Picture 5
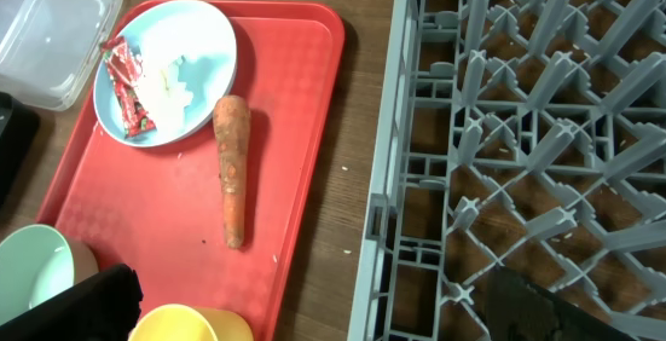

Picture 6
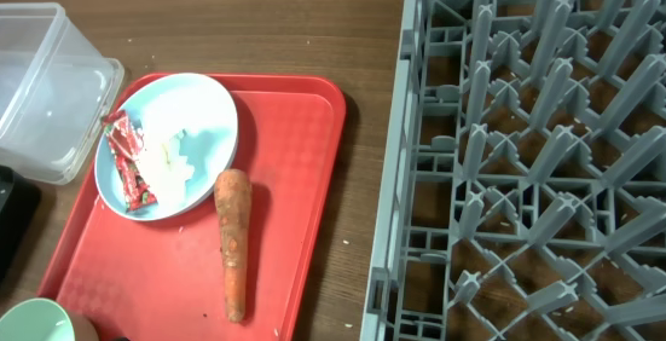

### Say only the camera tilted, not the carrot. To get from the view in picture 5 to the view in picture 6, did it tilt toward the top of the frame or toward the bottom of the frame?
Toward the top of the frame

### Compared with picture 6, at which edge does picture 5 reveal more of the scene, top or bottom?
Bottom

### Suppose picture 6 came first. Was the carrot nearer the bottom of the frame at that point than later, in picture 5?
Yes

